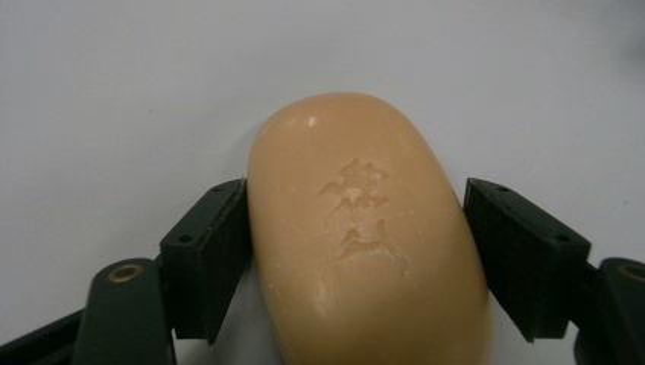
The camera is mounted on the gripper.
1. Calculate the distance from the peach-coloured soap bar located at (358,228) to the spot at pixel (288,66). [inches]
~3.4 in
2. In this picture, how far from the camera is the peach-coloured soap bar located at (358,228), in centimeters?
It's about 7.4 cm away.
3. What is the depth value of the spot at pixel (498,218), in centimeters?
7.8 cm.
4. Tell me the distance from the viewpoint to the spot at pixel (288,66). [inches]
5.3 in.
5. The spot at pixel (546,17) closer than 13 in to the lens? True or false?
true
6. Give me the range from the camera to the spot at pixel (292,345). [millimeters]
Maybe 71 mm.
